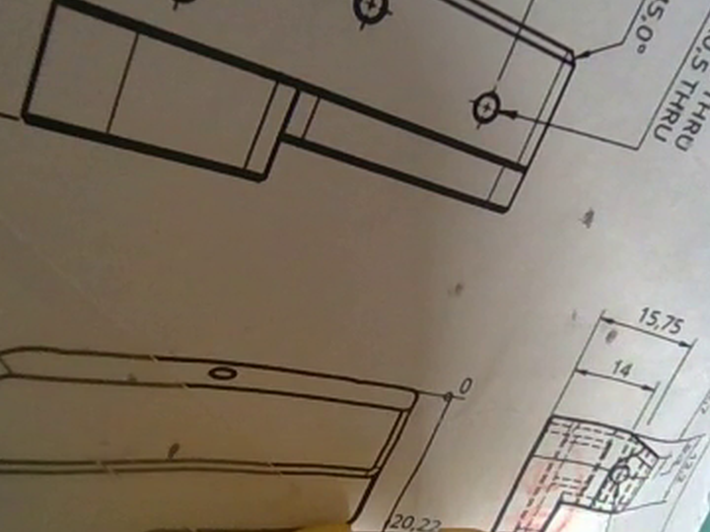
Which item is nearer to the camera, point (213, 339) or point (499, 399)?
point (213, 339)

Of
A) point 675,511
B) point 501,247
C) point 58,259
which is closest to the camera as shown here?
point 58,259

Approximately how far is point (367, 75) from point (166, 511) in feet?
0.15

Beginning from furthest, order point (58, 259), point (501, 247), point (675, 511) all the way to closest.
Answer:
1. point (675, 511)
2. point (501, 247)
3. point (58, 259)

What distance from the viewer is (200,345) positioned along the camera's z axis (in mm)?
69

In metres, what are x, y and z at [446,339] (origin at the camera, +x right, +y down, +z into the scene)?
(0.010, 0.008, 0.083)

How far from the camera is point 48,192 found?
0.06 m

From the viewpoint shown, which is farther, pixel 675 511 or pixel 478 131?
pixel 675 511

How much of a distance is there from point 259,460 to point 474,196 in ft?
0.11

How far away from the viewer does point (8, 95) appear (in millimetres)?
53

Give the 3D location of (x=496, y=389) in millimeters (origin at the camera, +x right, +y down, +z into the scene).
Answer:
(16, 14, 90)

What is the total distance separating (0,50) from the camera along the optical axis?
0.169ft

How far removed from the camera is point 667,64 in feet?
0.26

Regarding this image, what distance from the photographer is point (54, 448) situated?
0.219 ft

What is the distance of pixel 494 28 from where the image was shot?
0.226 feet

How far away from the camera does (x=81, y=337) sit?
0.06 m

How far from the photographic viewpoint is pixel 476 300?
0.08 metres

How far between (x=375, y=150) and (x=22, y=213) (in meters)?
0.03

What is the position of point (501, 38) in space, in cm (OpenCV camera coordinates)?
(1.3, -2.0, 7.0)

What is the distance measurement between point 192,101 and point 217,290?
0.02 m

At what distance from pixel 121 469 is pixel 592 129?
5.7 centimetres

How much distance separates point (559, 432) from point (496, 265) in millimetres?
31

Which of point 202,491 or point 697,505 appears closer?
point 202,491
